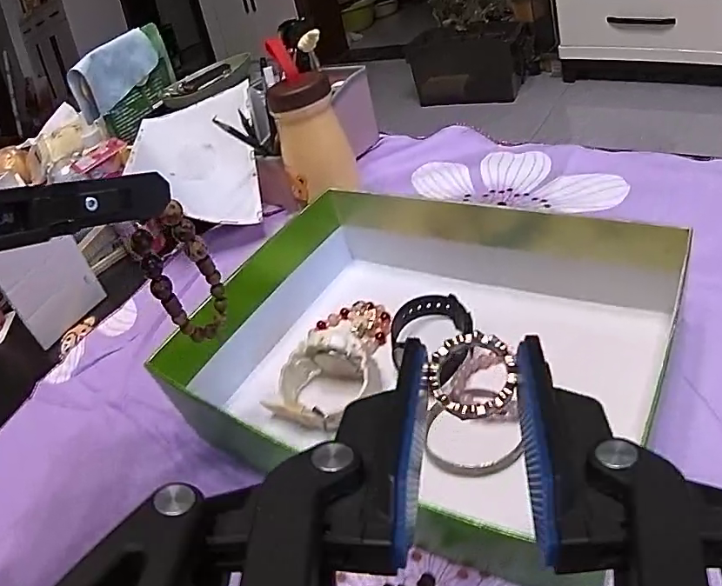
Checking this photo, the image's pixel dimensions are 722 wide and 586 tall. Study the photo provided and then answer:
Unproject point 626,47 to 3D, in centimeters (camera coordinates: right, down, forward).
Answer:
(87.2, -82.0, 149.6)

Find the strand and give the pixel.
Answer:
[183, 279]

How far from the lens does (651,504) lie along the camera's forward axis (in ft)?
0.209

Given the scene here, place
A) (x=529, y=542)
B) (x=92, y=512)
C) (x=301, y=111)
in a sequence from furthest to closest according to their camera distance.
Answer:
(x=301, y=111)
(x=92, y=512)
(x=529, y=542)

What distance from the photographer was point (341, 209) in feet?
1.402

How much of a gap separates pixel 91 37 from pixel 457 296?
3.839 metres

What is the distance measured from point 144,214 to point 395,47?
9.051ft

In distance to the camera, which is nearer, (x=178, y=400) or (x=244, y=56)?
(x=178, y=400)

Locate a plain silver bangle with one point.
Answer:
(475, 457)

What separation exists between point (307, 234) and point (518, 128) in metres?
1.348

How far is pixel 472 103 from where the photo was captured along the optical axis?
179.3cm

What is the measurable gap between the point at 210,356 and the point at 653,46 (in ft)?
5.691

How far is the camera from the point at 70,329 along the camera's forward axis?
51.7 cm

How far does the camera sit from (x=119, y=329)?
19.14 inches

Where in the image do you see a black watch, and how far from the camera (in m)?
(431, 309), 0.376 m

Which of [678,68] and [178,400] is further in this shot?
[678,68]

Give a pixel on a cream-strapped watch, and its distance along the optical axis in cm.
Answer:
(323, 362), 35.1 cm

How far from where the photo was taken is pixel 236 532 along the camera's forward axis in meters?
0.077

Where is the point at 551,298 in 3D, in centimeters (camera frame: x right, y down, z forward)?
(13.3, 0.6, 35.9)

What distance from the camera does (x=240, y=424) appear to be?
26.1 cm

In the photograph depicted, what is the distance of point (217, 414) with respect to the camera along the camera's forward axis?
277 millimetres
